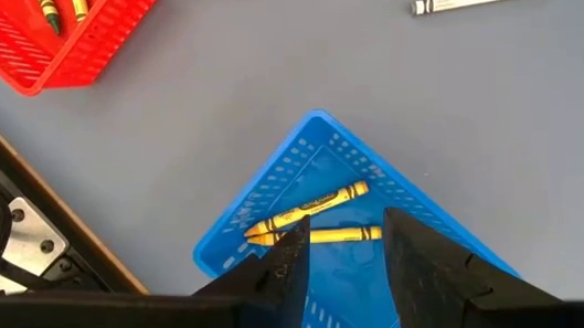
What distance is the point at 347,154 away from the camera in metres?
0.228

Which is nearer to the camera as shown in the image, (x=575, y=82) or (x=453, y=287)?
(x=453, y=287)

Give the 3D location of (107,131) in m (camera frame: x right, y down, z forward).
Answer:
(-0.137, -0.024, 0.269)

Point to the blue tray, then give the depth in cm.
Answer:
(312, 170), 25.2 cm

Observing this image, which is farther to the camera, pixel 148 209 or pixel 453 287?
pixel 148 209

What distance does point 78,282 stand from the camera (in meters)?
0.245

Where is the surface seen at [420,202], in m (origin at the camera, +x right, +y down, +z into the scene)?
(0.070, 0.021, 0.194)

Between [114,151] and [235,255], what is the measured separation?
0.402 feet

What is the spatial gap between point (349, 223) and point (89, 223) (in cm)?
19.5

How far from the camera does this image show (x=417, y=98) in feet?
0.804

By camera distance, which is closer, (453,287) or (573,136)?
(453,287)

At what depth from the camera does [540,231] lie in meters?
0.241

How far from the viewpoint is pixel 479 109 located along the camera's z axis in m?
0.241

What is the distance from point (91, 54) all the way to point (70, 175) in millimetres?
95

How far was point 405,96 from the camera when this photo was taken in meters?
0.246

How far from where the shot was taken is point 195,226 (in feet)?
0.872

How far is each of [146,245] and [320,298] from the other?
13.5 centimetres

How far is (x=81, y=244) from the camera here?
26.2 centimetres
